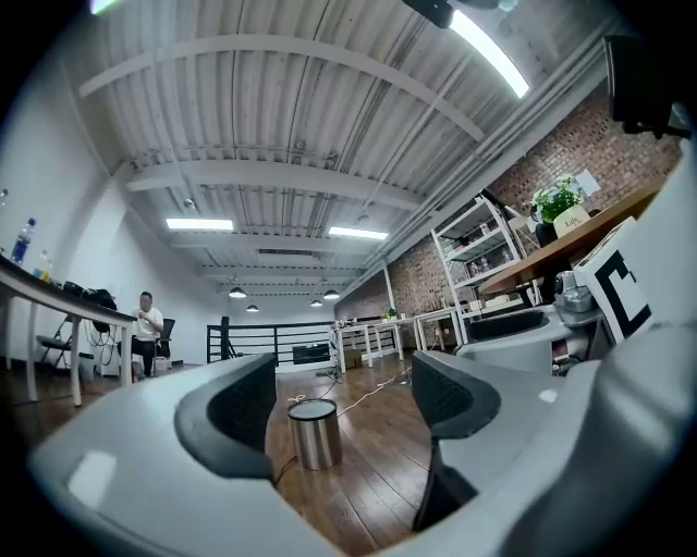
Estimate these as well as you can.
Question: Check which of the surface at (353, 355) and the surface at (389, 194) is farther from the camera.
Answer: surface at (353, 355)

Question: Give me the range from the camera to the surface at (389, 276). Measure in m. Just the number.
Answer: 4.49

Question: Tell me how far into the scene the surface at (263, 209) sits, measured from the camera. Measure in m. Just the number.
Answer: 2.79

